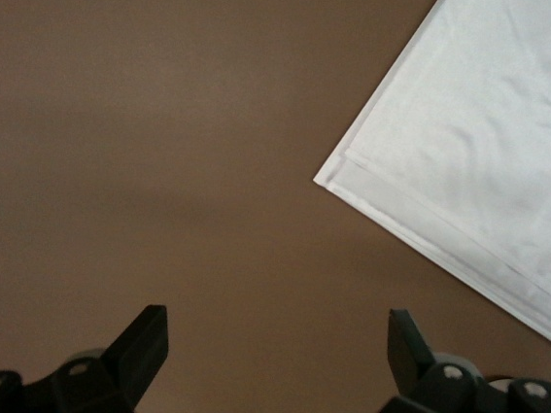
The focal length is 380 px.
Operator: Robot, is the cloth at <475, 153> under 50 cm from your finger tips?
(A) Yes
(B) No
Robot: A
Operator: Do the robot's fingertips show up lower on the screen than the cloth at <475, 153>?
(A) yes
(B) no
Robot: A
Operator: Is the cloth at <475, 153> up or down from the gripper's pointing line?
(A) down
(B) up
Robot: B
